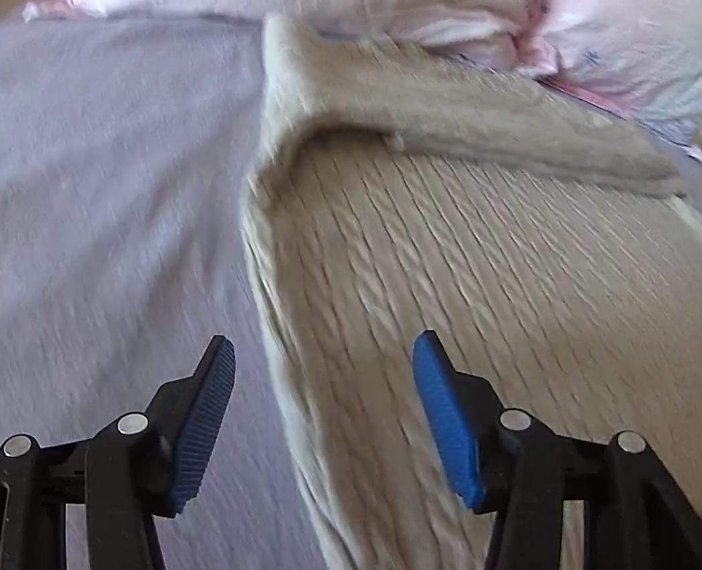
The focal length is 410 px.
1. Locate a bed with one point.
(26, 205)
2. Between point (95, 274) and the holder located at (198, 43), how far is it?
Not visible.
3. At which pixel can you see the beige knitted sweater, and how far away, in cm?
(494, 258), 18.8 centimeters
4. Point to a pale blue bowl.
Pale blue bowl not found.
